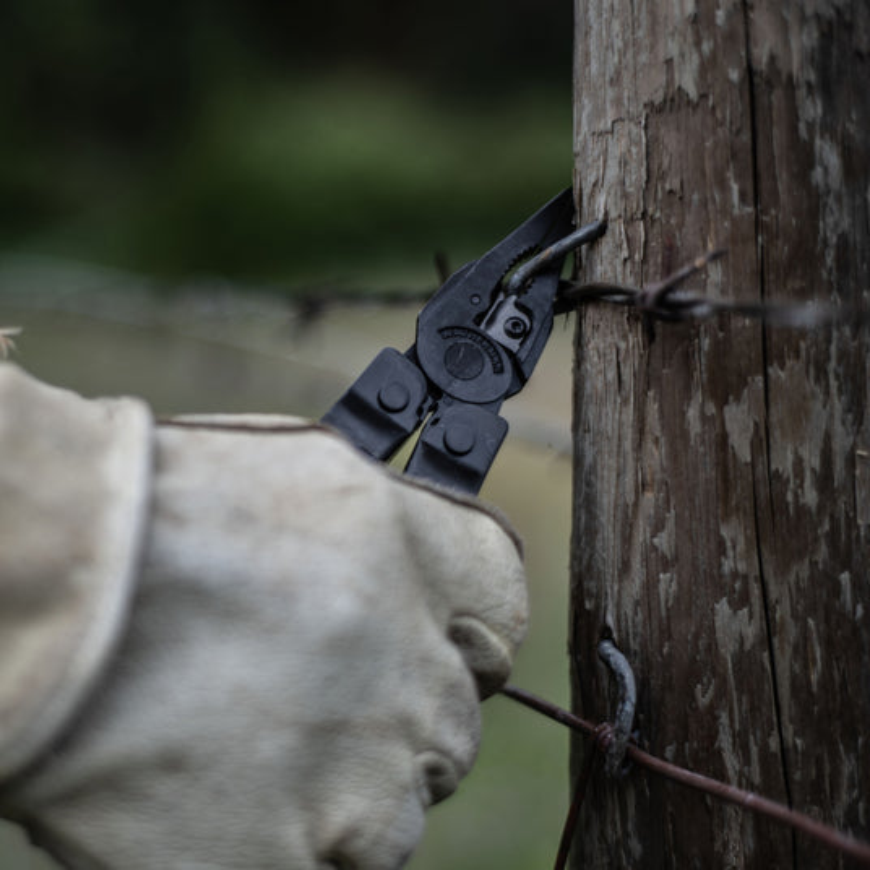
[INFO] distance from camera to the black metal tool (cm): 29.1
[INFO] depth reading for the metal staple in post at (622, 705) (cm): 28.3
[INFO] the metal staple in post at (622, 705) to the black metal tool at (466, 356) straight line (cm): 7.6
